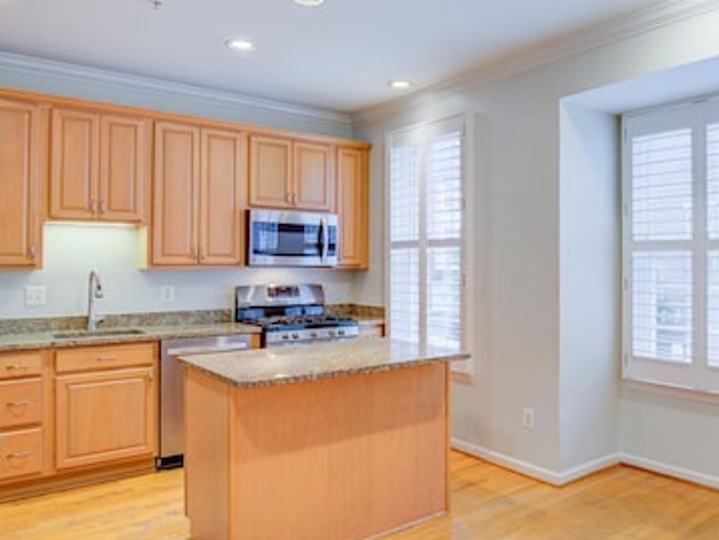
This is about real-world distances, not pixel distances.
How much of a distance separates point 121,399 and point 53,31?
2177 mm

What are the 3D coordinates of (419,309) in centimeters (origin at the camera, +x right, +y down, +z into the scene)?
(48, 30, 475)

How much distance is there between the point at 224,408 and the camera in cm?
273

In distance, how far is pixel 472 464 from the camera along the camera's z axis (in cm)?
414

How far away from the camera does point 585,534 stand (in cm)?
299

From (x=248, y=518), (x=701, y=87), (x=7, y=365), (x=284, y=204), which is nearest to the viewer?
(x=248, y=518)

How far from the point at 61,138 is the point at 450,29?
2501 millimetres

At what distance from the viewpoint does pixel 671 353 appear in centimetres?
364

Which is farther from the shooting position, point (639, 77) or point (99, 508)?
point (99, 508)

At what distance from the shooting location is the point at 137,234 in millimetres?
4722

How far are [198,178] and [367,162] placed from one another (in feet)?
4.76

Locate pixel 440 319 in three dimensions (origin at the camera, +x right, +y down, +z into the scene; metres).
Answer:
(0.60, 0.36, 4.57)

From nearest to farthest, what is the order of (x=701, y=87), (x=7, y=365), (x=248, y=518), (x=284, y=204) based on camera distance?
(x=248, y=518) → (x=701, y=87) → (x=7, y=365) → (x=284, y=204)

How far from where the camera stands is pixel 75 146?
4255 mm

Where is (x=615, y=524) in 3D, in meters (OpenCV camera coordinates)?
(1.31, 1.30, 3.07)

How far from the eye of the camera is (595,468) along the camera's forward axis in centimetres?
383

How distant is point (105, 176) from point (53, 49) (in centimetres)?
80

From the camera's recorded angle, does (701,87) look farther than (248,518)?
Yes

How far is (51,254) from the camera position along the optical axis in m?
4.51

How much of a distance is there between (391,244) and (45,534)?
2.87 meters

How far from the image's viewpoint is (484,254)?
417cm

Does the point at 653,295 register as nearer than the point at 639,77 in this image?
No

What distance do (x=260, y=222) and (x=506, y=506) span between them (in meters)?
2.67
